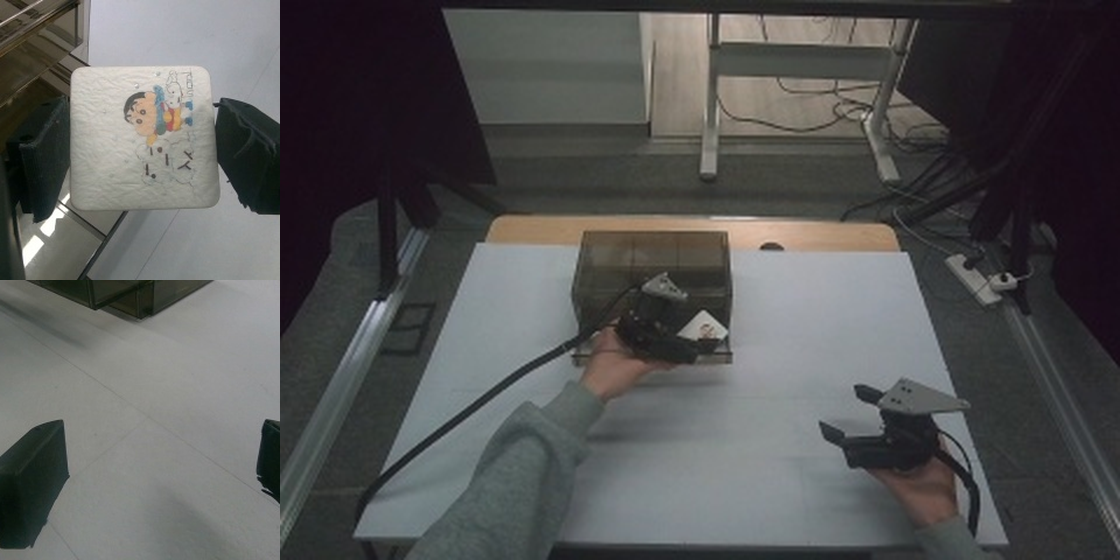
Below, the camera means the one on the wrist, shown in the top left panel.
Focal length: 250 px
Operator: Let's figure out how wide the white card at 144,137 is.
Robot: 6.2 cm
